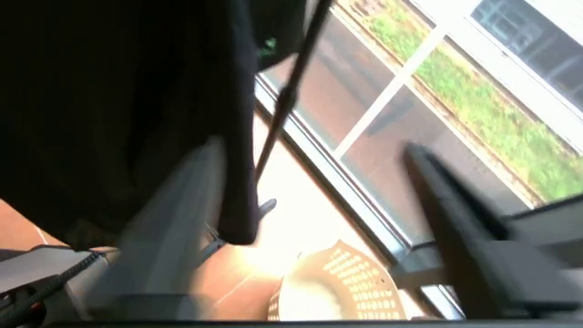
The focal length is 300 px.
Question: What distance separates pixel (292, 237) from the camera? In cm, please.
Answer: Approximately 119.6 cm.

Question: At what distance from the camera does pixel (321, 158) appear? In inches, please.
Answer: Approximately 53.1 in.

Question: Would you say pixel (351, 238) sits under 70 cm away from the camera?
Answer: No.

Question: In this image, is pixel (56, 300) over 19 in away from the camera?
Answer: Yes.

